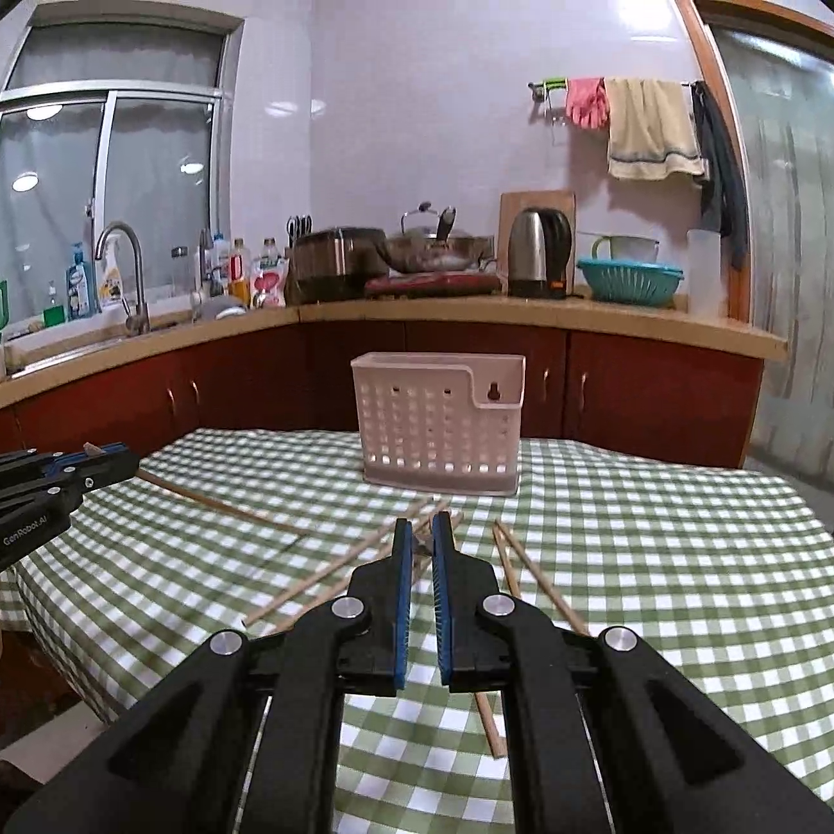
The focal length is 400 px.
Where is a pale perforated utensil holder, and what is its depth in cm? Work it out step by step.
Pixel: (437, 417)
Edges: (358, 420), (520, 426)
Apparent span = √((520 - 358)² + (426 - 420)²) = 162 px
Physical span ≈ 18.0 cm
Depth = focal length × physical span / apparent span = 400 × 18.0 / 162 = 44.4 cm
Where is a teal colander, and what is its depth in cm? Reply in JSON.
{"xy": [629, 280], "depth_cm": 78.7}
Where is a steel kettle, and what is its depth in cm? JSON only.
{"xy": [539, 254], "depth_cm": 81.8}
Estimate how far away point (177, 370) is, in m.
0.75
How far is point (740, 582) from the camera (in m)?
0.24
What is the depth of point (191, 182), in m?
1.23
